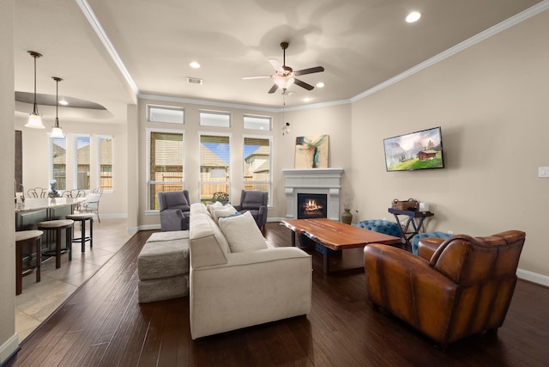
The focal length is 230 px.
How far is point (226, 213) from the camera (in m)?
2.666
